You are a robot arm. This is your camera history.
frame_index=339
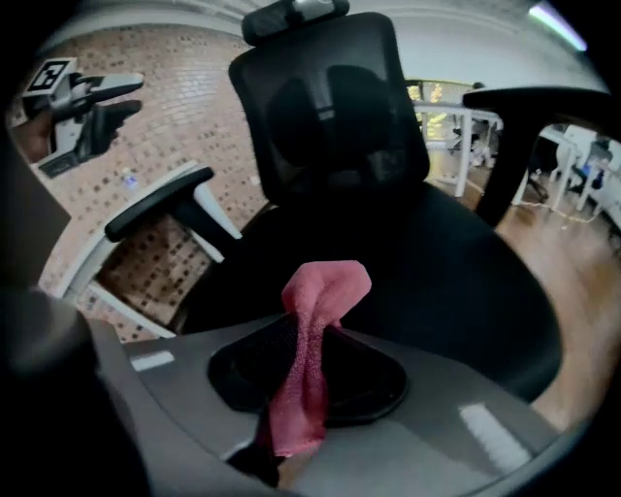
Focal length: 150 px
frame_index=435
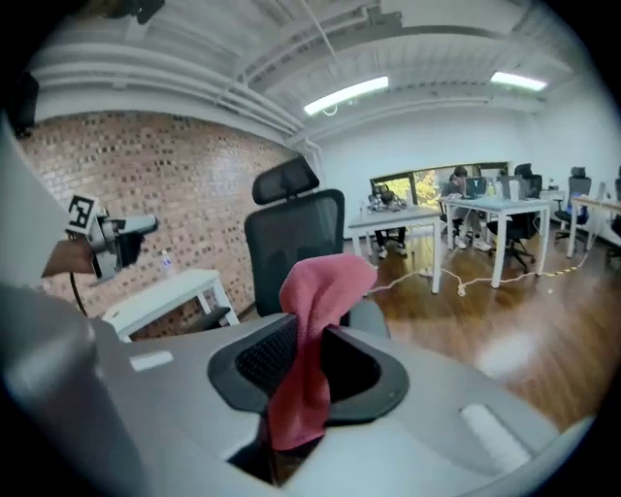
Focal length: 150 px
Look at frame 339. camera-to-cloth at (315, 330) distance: 9.6 centimeters
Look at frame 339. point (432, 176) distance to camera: 124.0 centimeters
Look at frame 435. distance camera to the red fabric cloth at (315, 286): 11.1 centimeters
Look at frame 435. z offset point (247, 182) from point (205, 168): 51.6 centimeters
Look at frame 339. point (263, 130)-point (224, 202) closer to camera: Point (263, 130)
